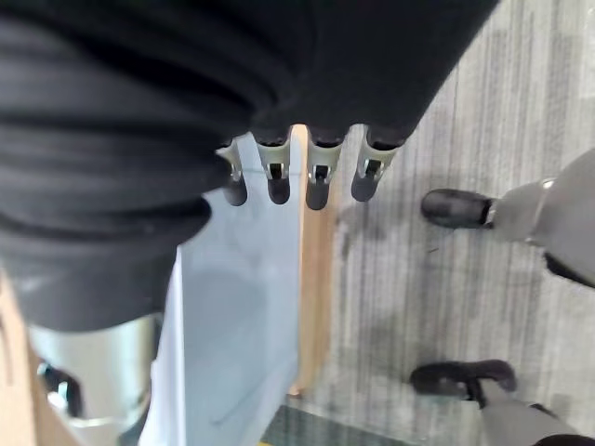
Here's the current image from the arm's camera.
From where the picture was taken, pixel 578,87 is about 47cm away.
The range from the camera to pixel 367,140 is 13cm.
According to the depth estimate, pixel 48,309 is 8cm from the camera.
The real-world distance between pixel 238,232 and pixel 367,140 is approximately 20cm.
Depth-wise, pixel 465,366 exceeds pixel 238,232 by 26cm.
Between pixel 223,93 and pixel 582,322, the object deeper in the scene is pixel 582,322.
